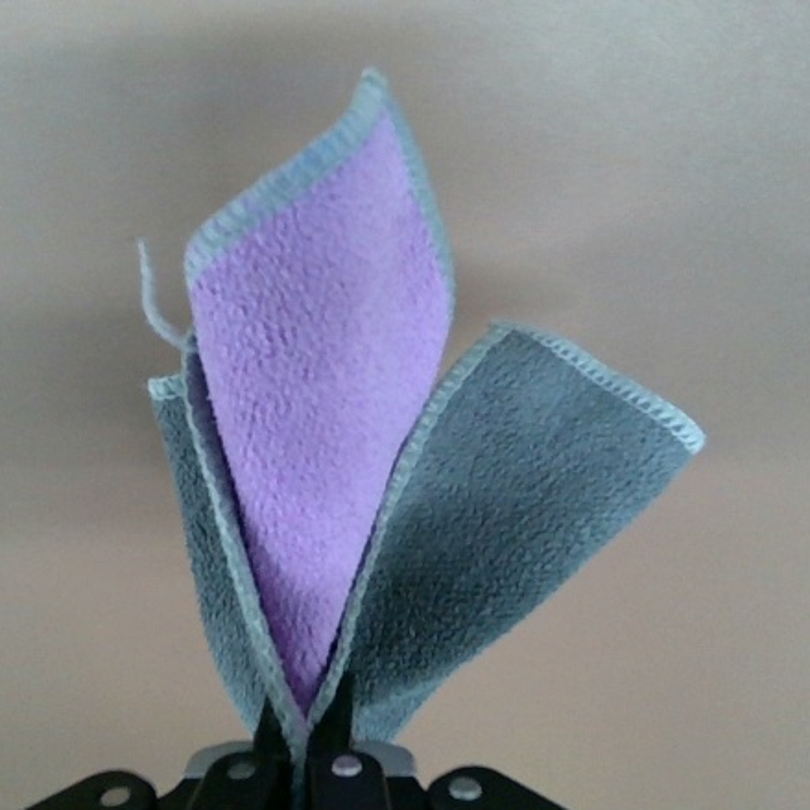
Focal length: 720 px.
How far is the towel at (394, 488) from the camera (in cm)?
18.0
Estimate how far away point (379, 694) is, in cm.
16.9
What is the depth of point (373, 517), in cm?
17.6
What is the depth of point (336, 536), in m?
0.167
